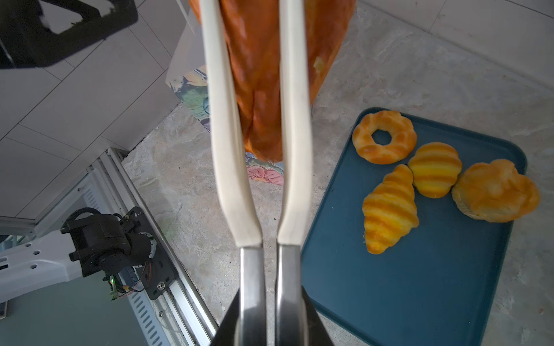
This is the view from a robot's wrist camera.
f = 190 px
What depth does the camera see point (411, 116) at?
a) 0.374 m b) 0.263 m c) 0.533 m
a
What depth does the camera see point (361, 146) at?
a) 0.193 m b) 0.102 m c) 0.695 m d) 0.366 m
d
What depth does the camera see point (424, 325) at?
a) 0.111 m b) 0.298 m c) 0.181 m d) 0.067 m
b
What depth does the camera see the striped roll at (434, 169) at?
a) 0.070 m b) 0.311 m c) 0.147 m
b
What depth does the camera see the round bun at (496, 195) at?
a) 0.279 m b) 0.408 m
a
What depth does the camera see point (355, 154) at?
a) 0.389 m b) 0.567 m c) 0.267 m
a
